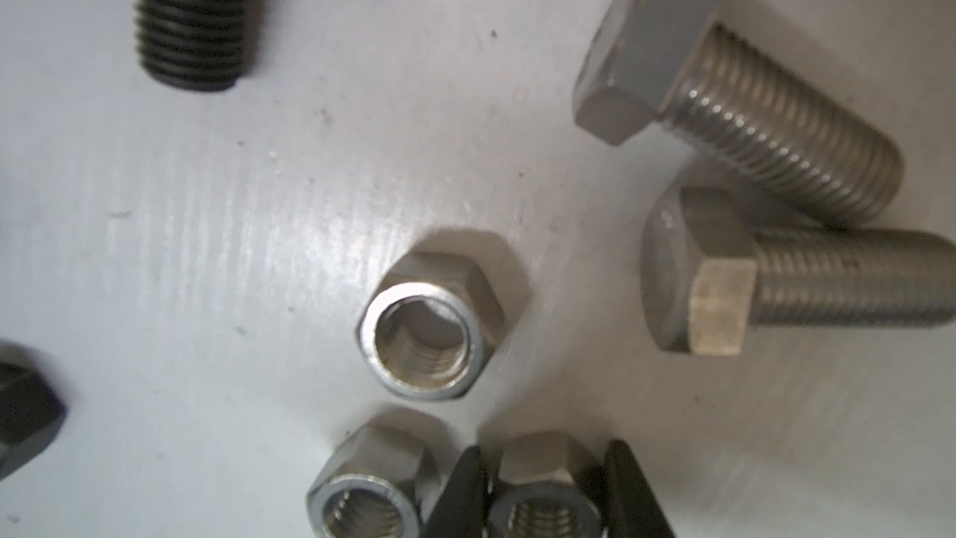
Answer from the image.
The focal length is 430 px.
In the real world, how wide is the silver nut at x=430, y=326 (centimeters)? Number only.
2.3

